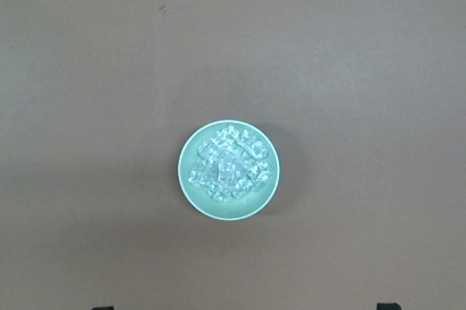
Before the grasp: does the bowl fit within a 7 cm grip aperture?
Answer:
No
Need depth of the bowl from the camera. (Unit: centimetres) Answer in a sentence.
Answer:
Judging by eye, the bowl is 60.8 cm from the camera.
